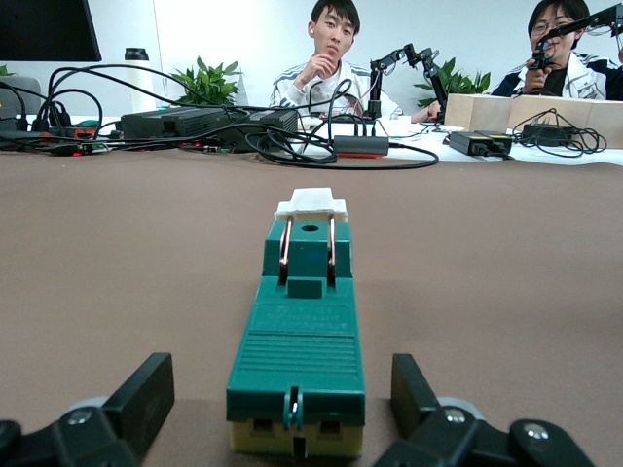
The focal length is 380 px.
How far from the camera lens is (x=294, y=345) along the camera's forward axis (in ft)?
0.45

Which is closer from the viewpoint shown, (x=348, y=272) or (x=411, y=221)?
(x=348, y=272)

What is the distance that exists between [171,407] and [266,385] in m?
0.05

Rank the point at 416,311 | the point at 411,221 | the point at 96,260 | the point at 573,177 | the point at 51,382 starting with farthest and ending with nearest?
the point at 573,177 → the point at 411,221 → the point at 96,260 → the point at 416,311 → the point at 51,382

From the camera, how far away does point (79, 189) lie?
0.43m

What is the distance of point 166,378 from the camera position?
0.14 metres

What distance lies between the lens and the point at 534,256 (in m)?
0.28

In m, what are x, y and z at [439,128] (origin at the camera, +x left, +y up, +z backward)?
(-0.352, 0.307, -1.057)

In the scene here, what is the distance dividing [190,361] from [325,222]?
94 millimetres

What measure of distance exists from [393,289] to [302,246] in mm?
83

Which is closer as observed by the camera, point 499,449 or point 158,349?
point 499,449

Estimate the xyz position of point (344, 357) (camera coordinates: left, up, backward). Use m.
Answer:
(-0.010, -0.042, -0.131)

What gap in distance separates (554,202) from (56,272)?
0.46 meters

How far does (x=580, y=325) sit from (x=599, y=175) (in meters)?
0.44

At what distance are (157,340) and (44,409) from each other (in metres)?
0.05

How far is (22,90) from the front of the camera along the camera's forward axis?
2.560 ft

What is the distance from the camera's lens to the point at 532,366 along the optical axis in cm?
17.0

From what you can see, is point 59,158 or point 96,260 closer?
point 96,260

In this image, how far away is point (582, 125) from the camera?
0.84 meters

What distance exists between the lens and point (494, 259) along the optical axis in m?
0.27

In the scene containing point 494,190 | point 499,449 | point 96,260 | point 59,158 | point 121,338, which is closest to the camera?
point 499,449

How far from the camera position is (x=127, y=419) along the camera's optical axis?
113mm

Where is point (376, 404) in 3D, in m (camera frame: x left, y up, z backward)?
(-0.025, -0.066, -0.149)
